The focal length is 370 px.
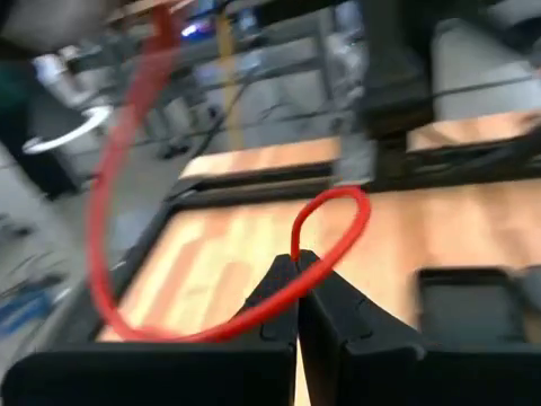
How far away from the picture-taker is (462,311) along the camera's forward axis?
0.346 meters

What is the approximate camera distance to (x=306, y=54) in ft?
6.690

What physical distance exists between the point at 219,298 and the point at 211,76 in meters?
2.316

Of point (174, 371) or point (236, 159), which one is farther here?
point (236, 159)

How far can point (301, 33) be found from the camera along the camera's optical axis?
1869 millimetres

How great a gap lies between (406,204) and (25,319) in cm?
181.1

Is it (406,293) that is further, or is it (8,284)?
(8,284)

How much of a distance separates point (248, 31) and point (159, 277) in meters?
0.609

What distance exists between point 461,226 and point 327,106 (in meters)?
1.910

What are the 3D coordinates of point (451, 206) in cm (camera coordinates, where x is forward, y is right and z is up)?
(46.2, 22.8, -0.5)

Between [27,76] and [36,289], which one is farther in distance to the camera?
[36,289]

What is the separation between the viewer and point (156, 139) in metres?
2.600

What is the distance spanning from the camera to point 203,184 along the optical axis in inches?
25.33

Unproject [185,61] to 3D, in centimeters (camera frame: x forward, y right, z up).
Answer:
(220.0, -51.5, 85.4)

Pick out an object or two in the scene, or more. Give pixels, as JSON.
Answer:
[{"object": "red cord", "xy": [229, 326]}]

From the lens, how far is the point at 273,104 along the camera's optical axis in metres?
2.573

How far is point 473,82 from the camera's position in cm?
222.8

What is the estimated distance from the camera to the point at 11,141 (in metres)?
1.815
